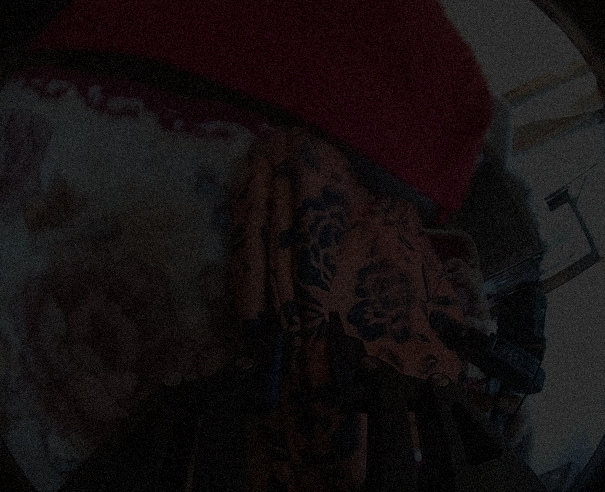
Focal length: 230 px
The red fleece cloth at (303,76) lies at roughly 25.1 cm from the camera.
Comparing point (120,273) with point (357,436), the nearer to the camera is point (357,436).
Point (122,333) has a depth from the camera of 9.4 cm.
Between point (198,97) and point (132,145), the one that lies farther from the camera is point (198,97).
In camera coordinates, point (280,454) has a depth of 7.9 cm.
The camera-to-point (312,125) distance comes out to 30.0 cm.
